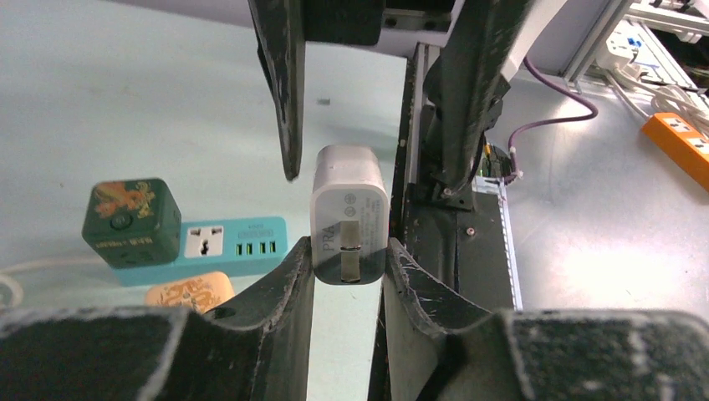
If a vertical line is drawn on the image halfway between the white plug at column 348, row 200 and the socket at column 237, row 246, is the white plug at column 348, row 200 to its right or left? Right.
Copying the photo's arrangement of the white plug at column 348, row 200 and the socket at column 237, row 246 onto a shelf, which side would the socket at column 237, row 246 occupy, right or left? Left.
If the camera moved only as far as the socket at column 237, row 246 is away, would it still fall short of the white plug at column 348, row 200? No.
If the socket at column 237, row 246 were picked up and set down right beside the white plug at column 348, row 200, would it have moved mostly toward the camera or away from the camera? Toward the camera.
